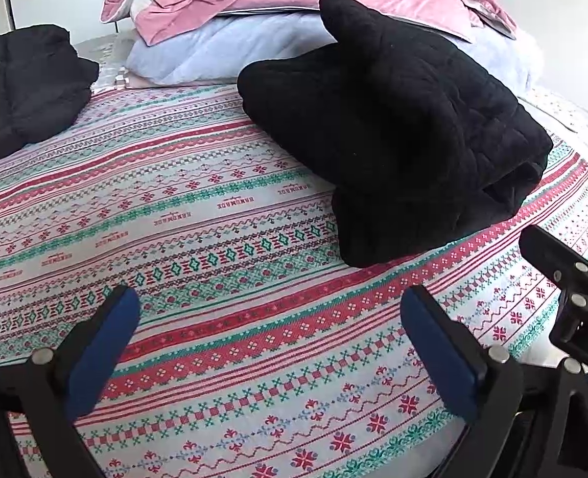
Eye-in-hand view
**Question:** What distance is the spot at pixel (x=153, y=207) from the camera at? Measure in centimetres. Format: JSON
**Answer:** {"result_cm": 33.4}

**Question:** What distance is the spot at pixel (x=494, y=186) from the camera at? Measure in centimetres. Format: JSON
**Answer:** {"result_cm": 28.7}

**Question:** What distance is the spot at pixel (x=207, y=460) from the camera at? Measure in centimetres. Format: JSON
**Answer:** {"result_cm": 17.1}

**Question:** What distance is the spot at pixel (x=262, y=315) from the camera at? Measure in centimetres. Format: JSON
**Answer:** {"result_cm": 25.7}

